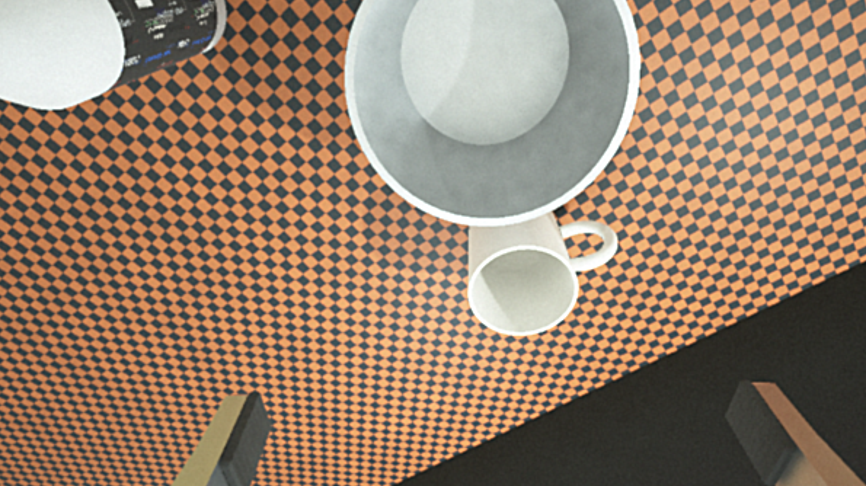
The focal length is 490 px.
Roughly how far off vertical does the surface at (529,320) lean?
Approx. 0°.

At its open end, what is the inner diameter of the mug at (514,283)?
Approx. 78 mm.

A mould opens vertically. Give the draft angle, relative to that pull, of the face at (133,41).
Approx. 0°.

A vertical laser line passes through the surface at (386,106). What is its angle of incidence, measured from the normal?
Approx. 79°.

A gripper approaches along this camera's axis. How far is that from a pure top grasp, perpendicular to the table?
Approx. 30°.

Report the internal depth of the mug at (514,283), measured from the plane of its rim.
Approx. 89 mm.

